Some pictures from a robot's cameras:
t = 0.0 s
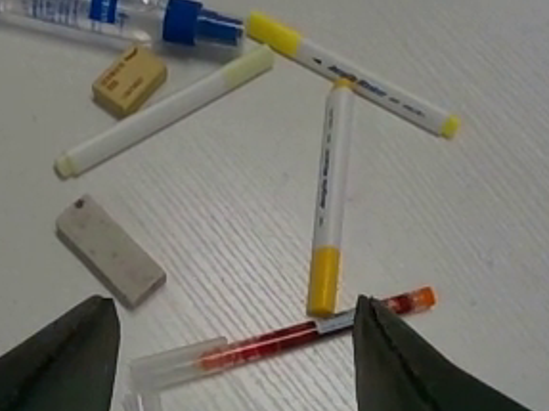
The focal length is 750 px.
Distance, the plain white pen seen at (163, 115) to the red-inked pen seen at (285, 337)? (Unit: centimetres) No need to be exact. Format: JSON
{"answer_cm": 12}

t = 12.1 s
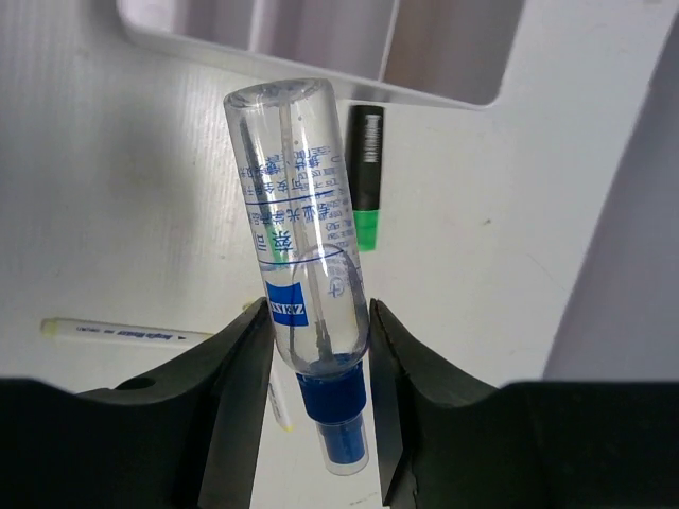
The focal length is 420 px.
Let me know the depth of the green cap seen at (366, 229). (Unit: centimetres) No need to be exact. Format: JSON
{"answer_cm": 31}

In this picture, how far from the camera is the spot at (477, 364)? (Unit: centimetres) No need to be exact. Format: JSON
{"answer_cm": 45}

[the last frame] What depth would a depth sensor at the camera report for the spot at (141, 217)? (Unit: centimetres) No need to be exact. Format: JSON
{"answer_cm": 25}

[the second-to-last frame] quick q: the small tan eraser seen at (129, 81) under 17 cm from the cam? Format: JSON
{"answer": false}

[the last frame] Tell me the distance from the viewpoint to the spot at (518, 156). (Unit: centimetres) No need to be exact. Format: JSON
{"answer_cm": 38}

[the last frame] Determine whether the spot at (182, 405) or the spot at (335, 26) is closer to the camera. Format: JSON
{"answer": "spot at (182, 405)"}

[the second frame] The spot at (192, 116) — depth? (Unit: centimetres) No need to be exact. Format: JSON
{"answer_cm": 25}

